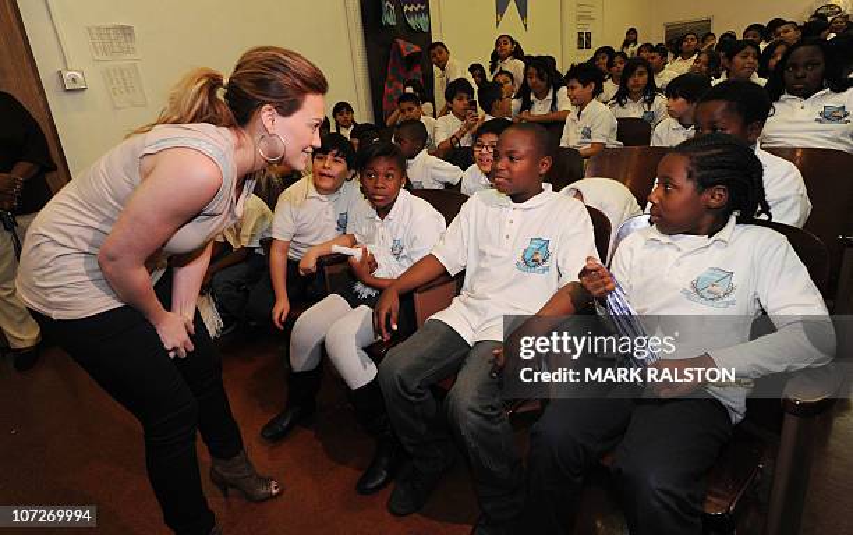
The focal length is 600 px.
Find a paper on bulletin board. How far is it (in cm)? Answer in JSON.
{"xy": [113, 42], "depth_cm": 311.8}
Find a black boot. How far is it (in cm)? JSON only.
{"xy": [382, 436], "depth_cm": 180.8}
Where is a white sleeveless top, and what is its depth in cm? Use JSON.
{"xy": [95, 218], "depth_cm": 128.2}
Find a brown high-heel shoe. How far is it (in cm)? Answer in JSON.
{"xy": [243, 478], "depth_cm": 173.3}
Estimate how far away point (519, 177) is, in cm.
168.4
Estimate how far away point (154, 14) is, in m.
3.261
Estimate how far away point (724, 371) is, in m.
1.266
